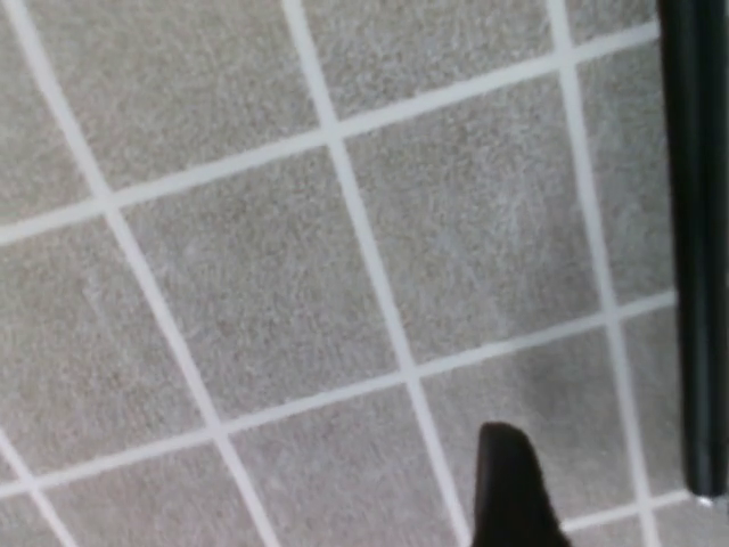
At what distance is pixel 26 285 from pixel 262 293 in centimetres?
5.4

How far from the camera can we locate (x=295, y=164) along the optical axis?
15.5 cm

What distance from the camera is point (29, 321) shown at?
6.48 inches

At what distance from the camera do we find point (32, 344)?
16.7cm

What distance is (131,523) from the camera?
7.63 inches

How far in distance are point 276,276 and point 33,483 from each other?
0.088 meters

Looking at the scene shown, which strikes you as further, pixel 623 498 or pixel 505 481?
pixel 623 498

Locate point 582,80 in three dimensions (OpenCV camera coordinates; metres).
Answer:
(0.048, -0.045, 0.152)

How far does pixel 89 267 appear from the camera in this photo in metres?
0.160

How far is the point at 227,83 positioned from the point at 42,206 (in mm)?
49

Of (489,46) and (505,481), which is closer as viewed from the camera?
(505,481)

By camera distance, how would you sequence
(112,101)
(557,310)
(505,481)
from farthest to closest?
(557,310), (112,101), (505,481)

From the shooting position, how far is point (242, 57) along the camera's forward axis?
0.473 feet

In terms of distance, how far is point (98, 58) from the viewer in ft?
0.465

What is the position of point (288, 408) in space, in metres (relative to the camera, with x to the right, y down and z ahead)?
(-0.019, 0.032, 0.182)

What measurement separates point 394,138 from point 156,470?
108 mm

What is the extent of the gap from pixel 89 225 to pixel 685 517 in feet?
0.618

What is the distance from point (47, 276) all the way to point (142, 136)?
1.60 inches

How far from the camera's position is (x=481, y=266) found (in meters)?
0.170

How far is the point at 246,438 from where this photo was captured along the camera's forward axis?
0.607 feet

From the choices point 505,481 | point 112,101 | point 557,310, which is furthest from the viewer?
point 557,310

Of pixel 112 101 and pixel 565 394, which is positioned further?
pixel 565 394

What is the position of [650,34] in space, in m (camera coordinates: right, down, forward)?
(0.061, -0.054, 0.148)
